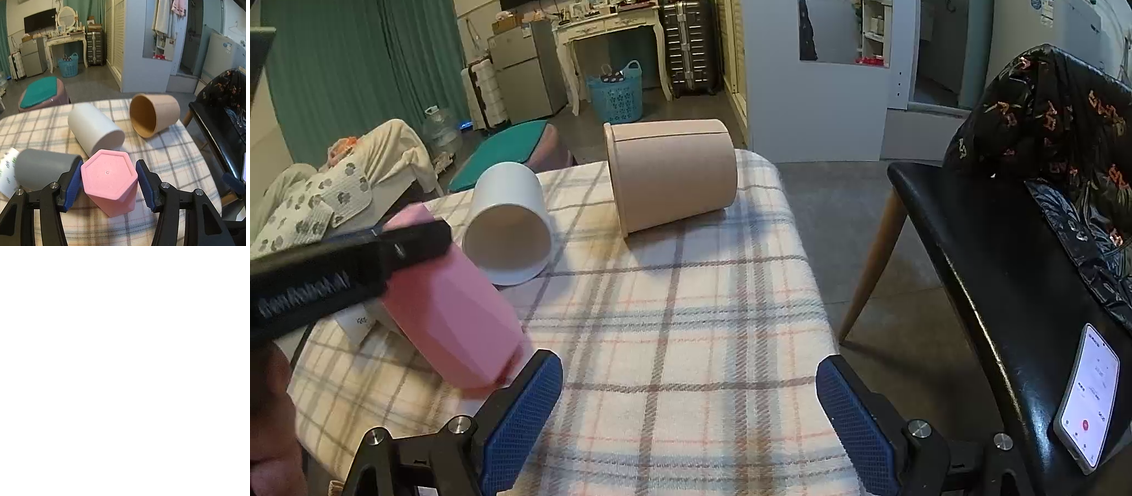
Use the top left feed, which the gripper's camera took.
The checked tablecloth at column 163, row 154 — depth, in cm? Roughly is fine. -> It's roughly 23 centimetres from the lens.
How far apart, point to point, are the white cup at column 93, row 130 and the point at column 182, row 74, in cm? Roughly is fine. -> Somewhere around 166 centimetres.
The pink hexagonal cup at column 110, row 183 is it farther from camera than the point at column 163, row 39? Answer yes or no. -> No.
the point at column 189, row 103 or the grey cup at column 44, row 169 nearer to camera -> The grey cup at column 44, row 169 is closer.
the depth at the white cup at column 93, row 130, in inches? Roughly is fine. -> Estimated at 7 inches.
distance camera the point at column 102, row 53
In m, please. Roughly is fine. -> About 2.00 metres from the camera.
